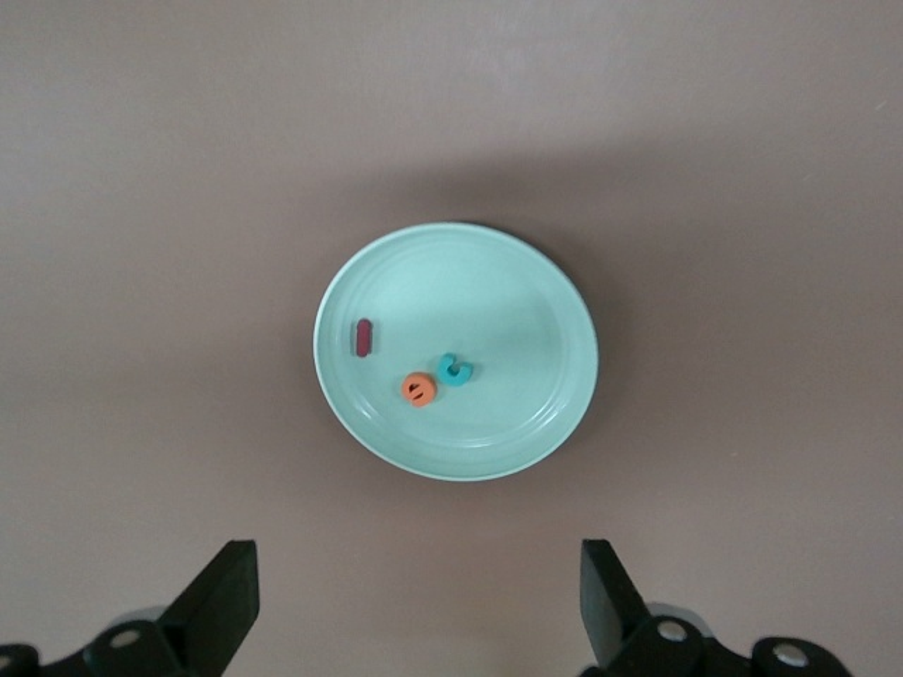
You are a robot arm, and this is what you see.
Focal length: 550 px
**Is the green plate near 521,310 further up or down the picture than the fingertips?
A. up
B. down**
A

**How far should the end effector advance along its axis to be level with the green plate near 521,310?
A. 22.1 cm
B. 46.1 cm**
A

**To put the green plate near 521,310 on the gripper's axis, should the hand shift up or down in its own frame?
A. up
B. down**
A

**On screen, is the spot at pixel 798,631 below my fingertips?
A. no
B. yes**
B

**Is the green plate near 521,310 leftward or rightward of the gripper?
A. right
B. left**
A

